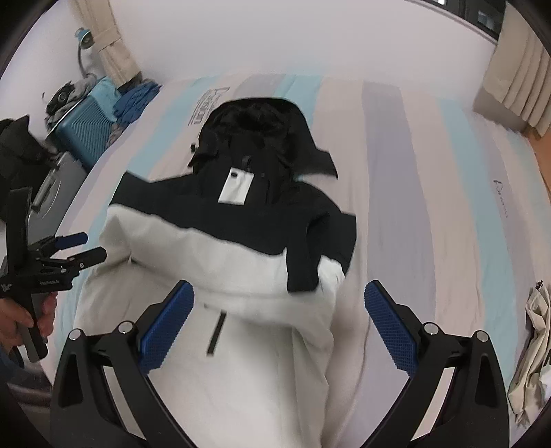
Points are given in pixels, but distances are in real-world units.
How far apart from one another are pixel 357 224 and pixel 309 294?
0.18 m

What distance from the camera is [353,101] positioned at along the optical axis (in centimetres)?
59.5

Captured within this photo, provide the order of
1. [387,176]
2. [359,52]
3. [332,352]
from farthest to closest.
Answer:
[359,52]
[387,176]
[332,352]

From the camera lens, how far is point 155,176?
51.0 cm

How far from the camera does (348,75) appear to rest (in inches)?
26.45

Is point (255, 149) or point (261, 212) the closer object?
point (261, 212)

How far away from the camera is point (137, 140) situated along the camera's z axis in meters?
0.62

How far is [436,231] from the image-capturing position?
1.219 ft

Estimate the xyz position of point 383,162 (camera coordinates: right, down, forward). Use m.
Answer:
(0.260, -0.160, 0.476)

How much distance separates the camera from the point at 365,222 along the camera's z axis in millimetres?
393

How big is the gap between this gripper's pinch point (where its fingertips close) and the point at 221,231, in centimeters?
22.2

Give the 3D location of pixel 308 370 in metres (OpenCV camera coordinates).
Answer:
(0.042, 0.216, 0.261)

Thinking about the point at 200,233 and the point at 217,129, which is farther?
the point at 217,129

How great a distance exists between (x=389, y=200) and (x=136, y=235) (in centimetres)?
51.2

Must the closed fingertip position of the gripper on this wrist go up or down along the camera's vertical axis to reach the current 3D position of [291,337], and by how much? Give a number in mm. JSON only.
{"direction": "down", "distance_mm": 135}

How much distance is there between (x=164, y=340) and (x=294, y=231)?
0.917ft

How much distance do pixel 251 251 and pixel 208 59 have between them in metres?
0.88

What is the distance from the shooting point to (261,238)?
33.1 centimetres

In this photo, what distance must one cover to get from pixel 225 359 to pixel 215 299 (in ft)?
0.34

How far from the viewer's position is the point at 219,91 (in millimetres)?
674

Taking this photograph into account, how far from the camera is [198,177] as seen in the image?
0.47 m

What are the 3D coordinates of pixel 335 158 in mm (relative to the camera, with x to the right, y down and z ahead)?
(134, -162, 481)

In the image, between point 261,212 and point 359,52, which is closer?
point 261,212

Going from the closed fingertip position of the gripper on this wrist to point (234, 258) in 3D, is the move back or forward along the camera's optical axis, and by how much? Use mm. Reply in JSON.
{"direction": "forward", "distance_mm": 194}

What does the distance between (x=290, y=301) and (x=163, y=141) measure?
63.5cm

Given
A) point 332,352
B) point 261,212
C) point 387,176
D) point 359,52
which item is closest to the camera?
point 332,352

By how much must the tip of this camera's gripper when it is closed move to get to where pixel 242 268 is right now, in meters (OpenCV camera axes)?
(-0.060, 0.030, 0.192)
